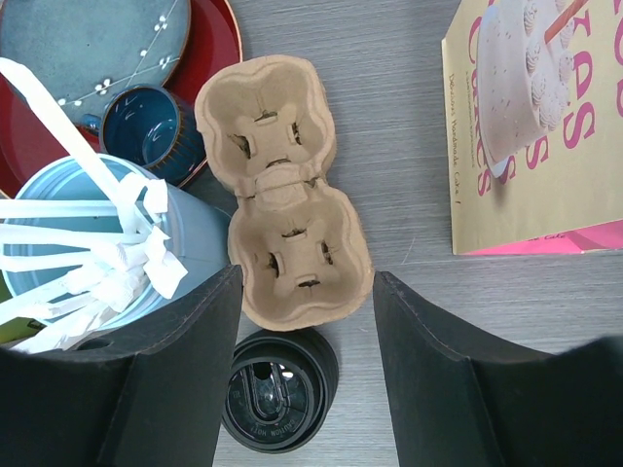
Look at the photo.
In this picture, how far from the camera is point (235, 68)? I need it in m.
0.301 m

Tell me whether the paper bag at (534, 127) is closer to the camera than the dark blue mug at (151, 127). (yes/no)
yes

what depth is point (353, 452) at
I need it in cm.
32.6 cm

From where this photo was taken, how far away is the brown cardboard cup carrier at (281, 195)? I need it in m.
0.288 m

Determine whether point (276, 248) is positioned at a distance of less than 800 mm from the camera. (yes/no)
yes

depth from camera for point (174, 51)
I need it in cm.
37.2 cm

